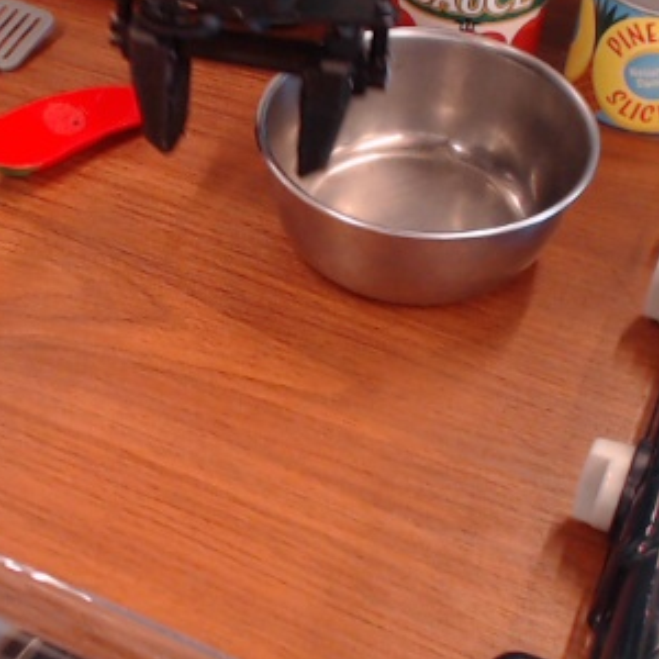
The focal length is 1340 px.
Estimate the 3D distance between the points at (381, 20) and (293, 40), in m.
0.036
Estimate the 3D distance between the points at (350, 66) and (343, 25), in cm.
1.9
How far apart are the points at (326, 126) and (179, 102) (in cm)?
6.2
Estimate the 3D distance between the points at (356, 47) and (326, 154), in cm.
4.2
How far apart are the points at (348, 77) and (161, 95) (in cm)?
7.0
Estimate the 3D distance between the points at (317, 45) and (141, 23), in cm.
6.2
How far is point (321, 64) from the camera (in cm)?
45.7
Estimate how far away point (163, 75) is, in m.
0.476
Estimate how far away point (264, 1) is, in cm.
44.8
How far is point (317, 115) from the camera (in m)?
0.468
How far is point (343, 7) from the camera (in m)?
0.450
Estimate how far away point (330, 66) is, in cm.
45.4
